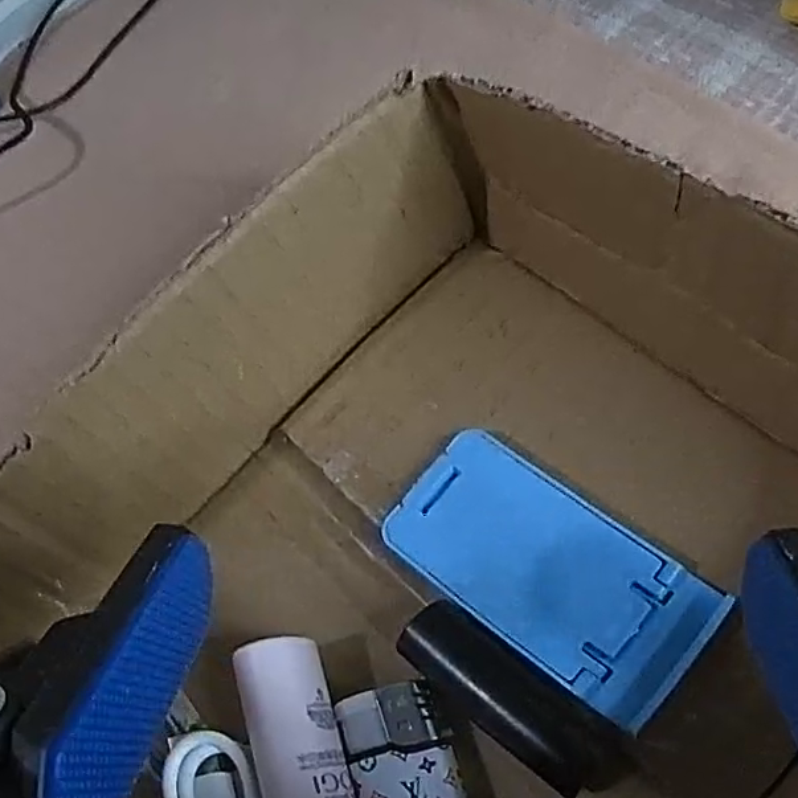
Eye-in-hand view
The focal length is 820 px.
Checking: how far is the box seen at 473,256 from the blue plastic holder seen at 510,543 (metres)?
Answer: That's roughly 0.086 m.
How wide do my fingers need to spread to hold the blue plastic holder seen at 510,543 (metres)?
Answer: About 0.035 m across.
